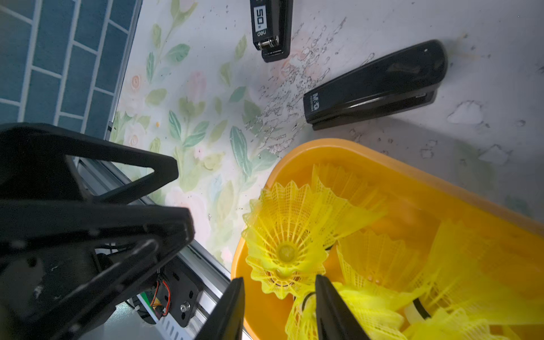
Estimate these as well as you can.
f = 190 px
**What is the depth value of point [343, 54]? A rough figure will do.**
8 inches

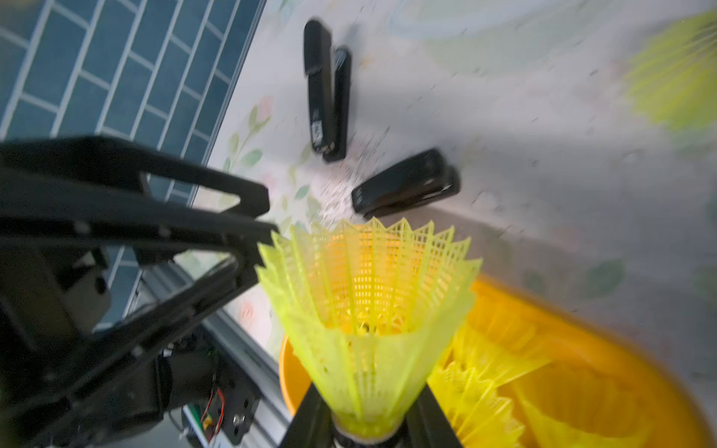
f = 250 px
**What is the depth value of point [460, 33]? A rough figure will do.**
11 inches

